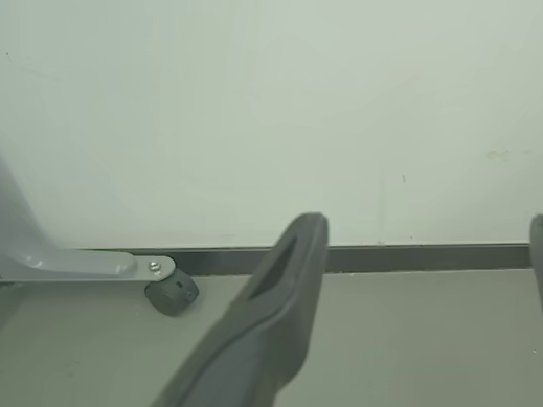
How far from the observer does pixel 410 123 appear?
2.103ft

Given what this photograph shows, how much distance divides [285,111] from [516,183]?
0.336m

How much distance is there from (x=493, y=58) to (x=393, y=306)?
0.373m

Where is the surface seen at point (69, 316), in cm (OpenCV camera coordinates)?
(-26.0, 15.2, 78.0)

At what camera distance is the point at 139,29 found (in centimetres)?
62.0

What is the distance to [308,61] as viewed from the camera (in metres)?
0.613

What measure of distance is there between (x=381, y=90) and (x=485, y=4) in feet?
0.519

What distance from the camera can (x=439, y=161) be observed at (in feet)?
2.196

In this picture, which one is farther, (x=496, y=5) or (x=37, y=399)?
(x=37, y=399)

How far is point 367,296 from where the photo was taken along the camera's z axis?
29.54 inches

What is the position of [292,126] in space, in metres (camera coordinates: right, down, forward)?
(0.028, -0.098, 0.665)

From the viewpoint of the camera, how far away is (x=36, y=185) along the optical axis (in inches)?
29.81

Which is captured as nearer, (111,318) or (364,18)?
(364,18)

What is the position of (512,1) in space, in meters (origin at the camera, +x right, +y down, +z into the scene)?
(0.266, -0.233, 0.535)

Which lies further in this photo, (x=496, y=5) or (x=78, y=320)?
(x=78, y=320)

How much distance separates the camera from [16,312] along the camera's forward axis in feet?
2.613

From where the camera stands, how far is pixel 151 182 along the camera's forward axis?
2.419 ft

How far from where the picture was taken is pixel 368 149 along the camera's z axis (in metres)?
0.671

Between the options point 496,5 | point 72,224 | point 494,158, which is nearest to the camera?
point 496,5

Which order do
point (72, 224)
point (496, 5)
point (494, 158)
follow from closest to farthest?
point (496, 5)
point (494, 158)
point (72, 224)

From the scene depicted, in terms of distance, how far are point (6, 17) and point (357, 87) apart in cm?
37.7

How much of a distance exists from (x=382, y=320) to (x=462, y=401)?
16.2 centimetres

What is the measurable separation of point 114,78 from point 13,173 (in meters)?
0.198
